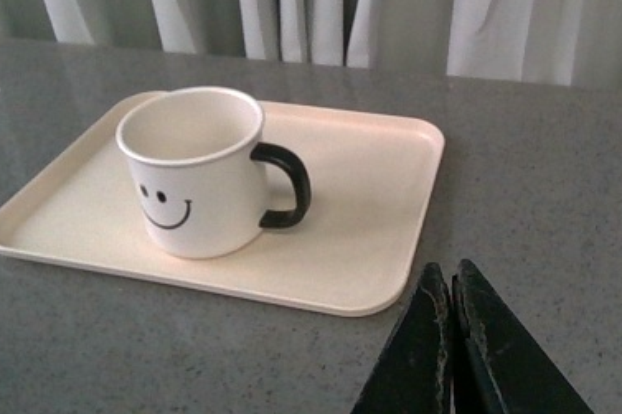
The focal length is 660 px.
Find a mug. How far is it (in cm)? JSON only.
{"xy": [192, 175], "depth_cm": 39.4}
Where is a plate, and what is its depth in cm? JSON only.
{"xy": [342, 264], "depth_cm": 44.1}
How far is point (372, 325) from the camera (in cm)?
39.8
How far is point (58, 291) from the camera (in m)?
0.42
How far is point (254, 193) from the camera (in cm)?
43.2
